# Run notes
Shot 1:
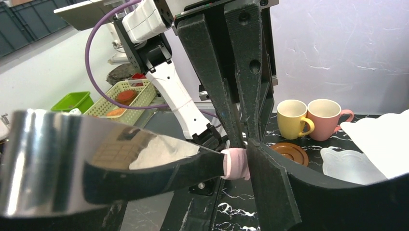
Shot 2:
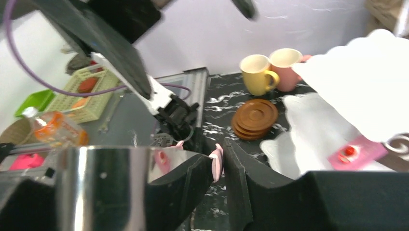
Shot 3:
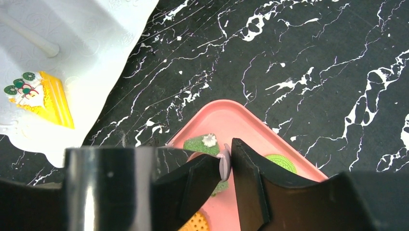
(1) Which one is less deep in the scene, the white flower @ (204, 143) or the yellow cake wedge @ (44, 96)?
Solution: Of the white flower @ (204, 143) and the yellow cake wedge @ (44, 96), the camera is closer to the white flower.
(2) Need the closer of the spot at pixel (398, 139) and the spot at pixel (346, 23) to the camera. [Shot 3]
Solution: When the spot at pixel (398, 139) and the spot at pixel (346, 23) are compared by distance to the camera, the closer is the spot at pixel (398, 139).
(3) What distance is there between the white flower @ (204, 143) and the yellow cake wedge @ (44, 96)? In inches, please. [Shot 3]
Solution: A straight line from the white flower @ (204, 143) to the yellow cake wedge @ (44, 96) would be 7.5 inches long.
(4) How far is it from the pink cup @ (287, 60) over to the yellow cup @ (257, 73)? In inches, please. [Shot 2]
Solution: Straight-line distance, the pink cup @ (287, 60) to the yellow cup @ (257, 73): 4.1 inches.
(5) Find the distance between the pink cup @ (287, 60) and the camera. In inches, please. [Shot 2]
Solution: The pink cup @ (287, 60) has a depth from the camera of 23.0 inches.
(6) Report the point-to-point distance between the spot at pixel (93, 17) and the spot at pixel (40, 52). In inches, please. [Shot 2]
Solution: In the real scene, the spot at pixel (93, 17) and the spot at pixel (40, 52) are separated by 106.1 inches, point to point.
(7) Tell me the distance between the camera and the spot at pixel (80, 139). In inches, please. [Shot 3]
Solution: The photo places the spot at pixel (80, 139) at a depth of 9.4 inches.
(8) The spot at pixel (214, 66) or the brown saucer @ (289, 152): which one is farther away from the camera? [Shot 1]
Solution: Between the spot at pixel (214, 66) and the brown saucer @ (289, 152), the greater distance from the camera belongs to the brown saucer @ (289, 152).
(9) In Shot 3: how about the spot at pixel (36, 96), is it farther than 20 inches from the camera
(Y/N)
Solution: N
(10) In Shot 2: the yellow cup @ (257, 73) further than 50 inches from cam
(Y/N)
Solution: N
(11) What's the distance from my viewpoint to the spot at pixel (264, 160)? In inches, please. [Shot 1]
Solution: The camera depth at the spot at pixel (264, 160) is 4.2 inches.
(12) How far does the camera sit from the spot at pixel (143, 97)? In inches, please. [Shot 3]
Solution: From the lens, the spot at pixel (143, 97) is about 10.2 inches away.
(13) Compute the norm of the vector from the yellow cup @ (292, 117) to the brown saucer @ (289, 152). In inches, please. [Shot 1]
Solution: Straight-line distance, the yellow cup @ (292, 117) to the brown saucer @ (289, 152): 3.7 inches.
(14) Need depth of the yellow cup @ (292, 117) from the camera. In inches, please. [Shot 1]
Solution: Along the camera's viewing axis, the yellow cup @ (292, 117) is 22.4 inches out.
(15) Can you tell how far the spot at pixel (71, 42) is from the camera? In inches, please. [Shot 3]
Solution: In camera coordinates, the spot at pixel (71, 42) has a depth of 11.2 inches.
